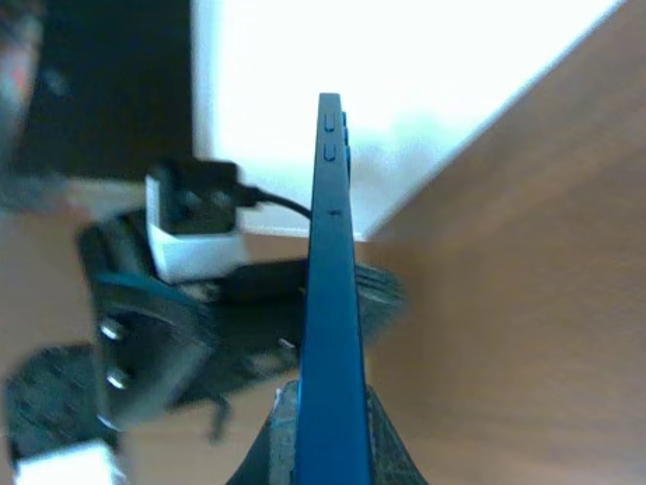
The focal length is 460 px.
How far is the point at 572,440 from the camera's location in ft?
1.407

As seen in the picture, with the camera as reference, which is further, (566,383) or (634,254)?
(566,383)

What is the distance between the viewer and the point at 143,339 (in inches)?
9.07

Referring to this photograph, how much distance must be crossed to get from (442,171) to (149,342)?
59.1 cm

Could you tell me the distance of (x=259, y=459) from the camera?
62 mm

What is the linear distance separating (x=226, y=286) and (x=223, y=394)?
57 millimetres

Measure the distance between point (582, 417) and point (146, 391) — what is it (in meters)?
0.395

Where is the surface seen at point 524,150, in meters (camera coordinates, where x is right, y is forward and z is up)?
(0.241, 0.533, 0.110)

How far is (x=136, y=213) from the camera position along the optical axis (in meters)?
0.317

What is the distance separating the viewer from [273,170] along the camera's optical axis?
0.768 meters

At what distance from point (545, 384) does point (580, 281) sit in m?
0.118

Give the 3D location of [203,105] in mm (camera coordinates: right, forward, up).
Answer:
(-156, 601, 180)

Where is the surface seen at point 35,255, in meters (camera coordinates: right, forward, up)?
(-0.563, 0.907, -0.026)

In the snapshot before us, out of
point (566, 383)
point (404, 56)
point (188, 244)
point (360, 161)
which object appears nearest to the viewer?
point (188, 244)

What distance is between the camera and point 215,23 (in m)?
0.465

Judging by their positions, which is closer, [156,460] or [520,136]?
[520,136]

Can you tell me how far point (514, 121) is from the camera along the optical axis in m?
0.555

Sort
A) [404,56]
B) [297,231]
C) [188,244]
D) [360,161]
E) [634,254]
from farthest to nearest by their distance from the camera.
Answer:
[297,231]
[360,161]
[404,56]
[634,254]
[188,244]

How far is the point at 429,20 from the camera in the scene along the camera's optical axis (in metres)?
0.451

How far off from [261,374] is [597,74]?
43.1cm

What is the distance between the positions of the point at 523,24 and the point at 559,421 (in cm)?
40.3

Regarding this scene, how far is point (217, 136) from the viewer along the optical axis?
0.672m

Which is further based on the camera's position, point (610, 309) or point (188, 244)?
point (610, 309)
